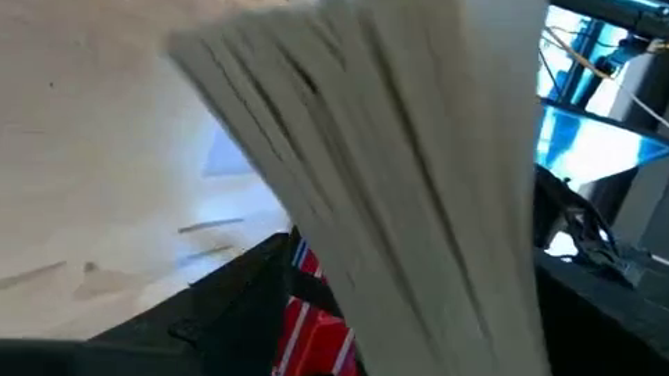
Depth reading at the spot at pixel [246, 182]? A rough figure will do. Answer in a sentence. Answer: The range from the camera to the spot at pixel [246, 182] is 47 centimeters.
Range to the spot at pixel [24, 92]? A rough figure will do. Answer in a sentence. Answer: In this image, the depth of the spot at pixel [24, 92] is roughly 18 centimeters.
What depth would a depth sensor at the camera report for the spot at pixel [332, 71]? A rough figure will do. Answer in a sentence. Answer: Measured from the camera, the spot at pixel [332, 71] is 7 centimeters away.
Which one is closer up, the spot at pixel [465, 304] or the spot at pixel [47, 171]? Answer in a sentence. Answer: Of the two, the spot at pixel [465, 304] and the spot at pixel [47, 171], the one nearest the camera is the spot at pixel [465, 304].
